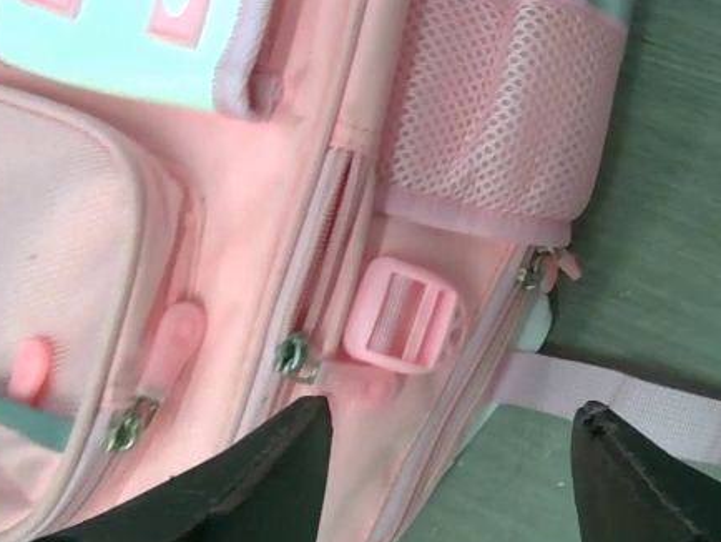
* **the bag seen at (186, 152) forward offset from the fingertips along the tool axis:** 10.1 cm
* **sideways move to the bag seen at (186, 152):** left by 8.1 cm
